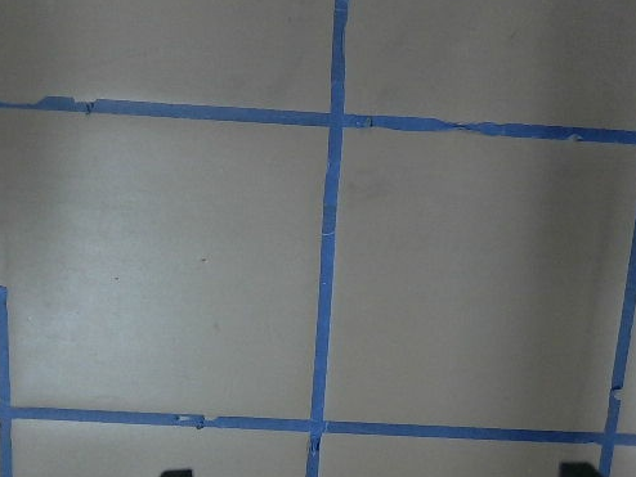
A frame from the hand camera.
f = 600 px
Along the viewing direction, how far away is point (153, 140)?
0.444 meters

Point (67, 112) to point (565, 157), how far?
0.370 meters

I'd like the distance from the camera to point (613, 316).
0.462 meters

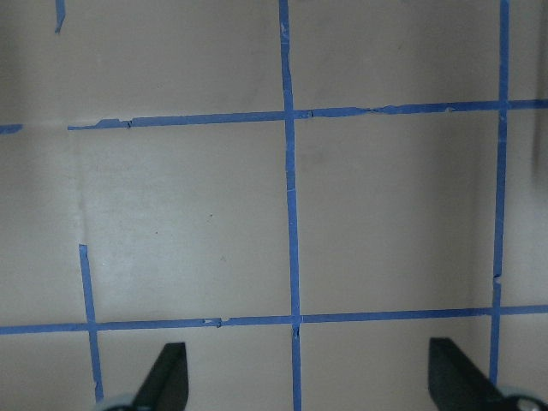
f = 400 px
Along the viewing direction, how far away is point (245, 235)?
0.463 meters

Point (185, 32) to point (337, 283), how far?
0.333 meters

I'd like the distance from the camera to point (185, 32).
0.432 meters

